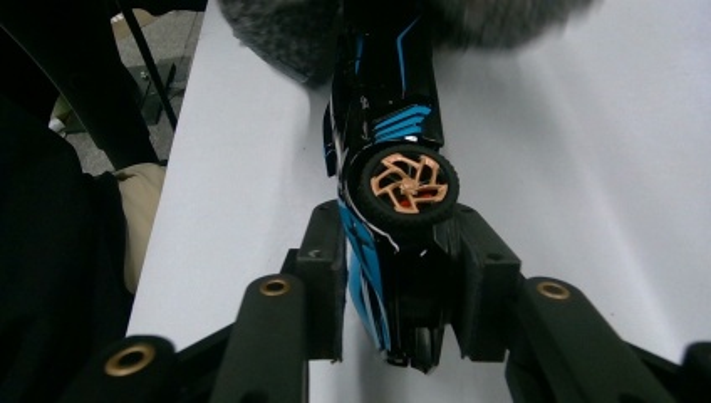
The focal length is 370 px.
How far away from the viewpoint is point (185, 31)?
1478 millimetres

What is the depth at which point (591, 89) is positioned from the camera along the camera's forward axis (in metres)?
0.18

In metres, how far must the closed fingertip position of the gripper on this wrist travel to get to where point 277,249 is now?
0.05

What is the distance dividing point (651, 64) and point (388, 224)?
206mm

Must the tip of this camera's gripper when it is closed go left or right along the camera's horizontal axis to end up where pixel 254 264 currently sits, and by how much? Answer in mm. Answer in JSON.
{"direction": "left", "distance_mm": 49}

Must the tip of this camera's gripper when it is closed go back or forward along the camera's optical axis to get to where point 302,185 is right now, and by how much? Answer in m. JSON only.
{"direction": "forward", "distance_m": 0.051}

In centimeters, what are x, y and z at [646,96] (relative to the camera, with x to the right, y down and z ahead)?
(14.4, -5.2, 17.9)

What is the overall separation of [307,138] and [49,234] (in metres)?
0.17

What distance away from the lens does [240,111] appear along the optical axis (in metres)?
0.19

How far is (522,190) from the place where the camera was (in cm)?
15.4

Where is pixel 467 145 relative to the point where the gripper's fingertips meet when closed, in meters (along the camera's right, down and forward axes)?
(0.043, -0.033, 0.057)

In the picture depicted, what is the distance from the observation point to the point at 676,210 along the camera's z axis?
14.4 cm

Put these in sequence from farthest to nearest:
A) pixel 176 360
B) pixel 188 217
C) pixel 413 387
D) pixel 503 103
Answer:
pixel 503 103 > pixel 188 217 > pixel 413 387 > pixel 176 360

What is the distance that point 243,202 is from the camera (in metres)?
0.16

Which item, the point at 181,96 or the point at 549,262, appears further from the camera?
the point at 181,96

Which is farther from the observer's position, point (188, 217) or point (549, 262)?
point (188, 217)

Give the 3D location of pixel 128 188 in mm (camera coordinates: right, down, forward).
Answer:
(-181, -10, 290)

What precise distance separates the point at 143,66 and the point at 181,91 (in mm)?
220

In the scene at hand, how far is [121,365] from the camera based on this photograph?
0.168 feet

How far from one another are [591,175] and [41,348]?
27.4 centimetres

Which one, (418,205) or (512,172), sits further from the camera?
(512,172)

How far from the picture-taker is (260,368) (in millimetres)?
49

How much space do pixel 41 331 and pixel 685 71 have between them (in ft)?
1.16

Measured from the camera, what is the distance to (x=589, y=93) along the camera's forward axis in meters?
0.18

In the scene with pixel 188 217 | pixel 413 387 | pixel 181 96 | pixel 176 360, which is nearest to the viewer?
pixel 176 360

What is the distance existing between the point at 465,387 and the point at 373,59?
10.2 cm

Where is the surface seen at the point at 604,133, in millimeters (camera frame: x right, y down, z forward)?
(116, -31, 168)
